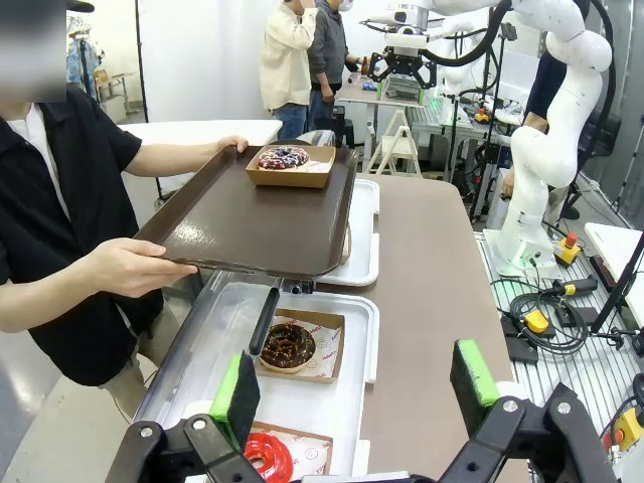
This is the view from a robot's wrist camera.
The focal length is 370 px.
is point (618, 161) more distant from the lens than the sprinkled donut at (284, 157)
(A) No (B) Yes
(B)
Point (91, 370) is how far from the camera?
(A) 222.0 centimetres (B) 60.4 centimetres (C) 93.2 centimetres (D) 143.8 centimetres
(B)
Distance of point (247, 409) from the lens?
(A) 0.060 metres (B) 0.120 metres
(B)
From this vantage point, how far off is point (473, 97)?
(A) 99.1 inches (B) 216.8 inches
(A)
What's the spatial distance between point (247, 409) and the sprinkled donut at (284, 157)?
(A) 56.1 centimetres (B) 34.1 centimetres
(A)
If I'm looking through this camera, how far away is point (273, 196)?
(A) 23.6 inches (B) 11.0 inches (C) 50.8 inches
(A)
